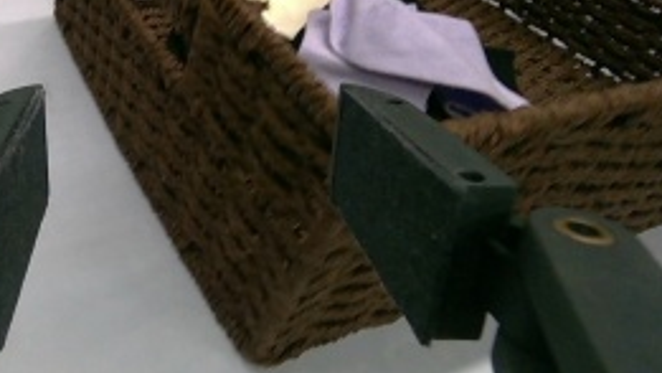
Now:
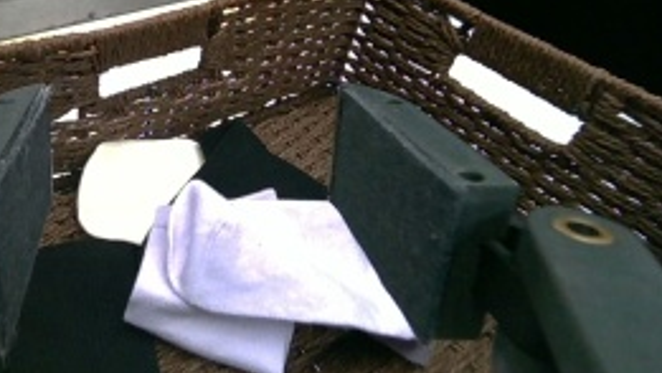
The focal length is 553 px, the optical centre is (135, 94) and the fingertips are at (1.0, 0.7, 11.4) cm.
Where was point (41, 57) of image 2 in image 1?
out of view
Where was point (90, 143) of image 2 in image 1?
out of view
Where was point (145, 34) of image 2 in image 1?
out of view
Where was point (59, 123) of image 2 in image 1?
out of view
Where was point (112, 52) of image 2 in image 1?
out of view
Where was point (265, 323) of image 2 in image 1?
[409, 89]
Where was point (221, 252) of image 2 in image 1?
[380, 22]
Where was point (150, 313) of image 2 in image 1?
[316, 68]
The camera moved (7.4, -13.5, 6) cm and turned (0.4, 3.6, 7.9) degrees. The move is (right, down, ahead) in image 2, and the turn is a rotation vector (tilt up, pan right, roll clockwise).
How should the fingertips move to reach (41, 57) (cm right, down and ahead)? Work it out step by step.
Match in image 1: out of view, so can't triangulate
Depth by eye ≈ 30.0 cm
Right of the camera = (x − centre x) × depth / focal length = (41 − 135) × 30.0 / 553 = -5.1 cm
Down from the camera = (y − centre y) × depth / focal length = (57 − 94) × 30.0 / 553 = -2.0 cm
From the fingertips = (right, down, depth) − fingertips = (-5.1, -2.0, 30.0) − (1.0, 0.7, 11.4) = (-6.1, -2.7, 18.6) cm
Between the fingers? no
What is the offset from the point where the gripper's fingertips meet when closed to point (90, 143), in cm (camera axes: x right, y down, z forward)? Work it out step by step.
Match in image 1: out of view, so can't triangulate
Depth by eye ≈ 34.9 cm
Right of the camera = (x − centre x) × depth / focal length = (90 − 135) × 34.9 / 553 = -2.8 cm
Down from the camera = (y − centre y) × depth / focal length = (143 − 94) × 34.9 / 553 = 3.1 cm
From the fingertips = (right, down, depth) − fingertips = (-2.8, 3.1, 34.9) − (1.0, 0.7, 11.4) = (-3.8, 2.4, 23.5) cm
Between the fingers? no
